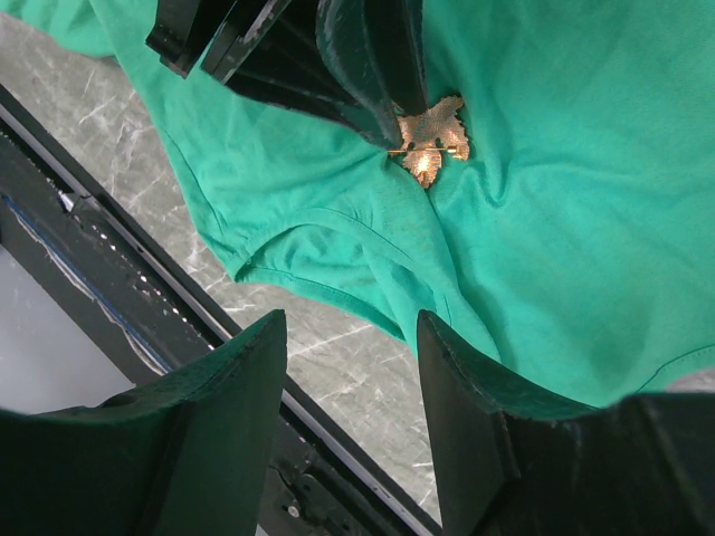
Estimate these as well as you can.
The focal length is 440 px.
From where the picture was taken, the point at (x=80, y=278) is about 15.3 in away.
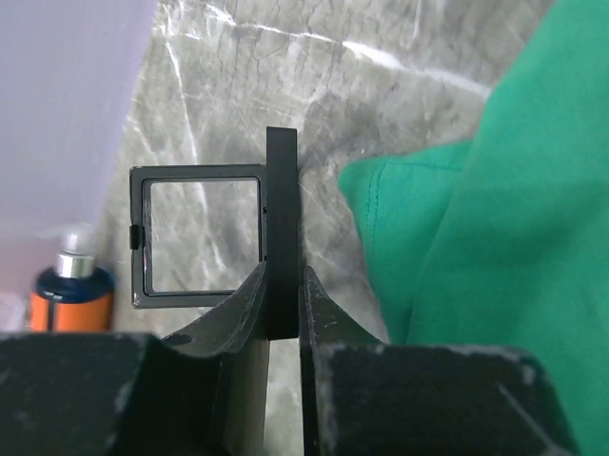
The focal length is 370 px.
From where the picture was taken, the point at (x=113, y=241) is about 12.6 in away.
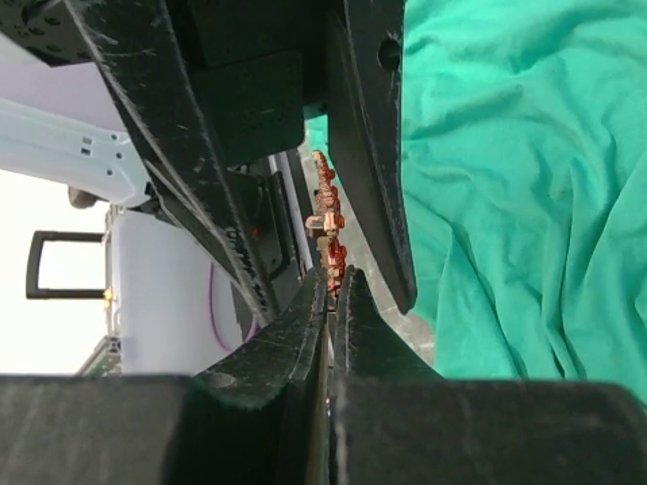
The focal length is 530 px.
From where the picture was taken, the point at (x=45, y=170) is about 18.4 in away.
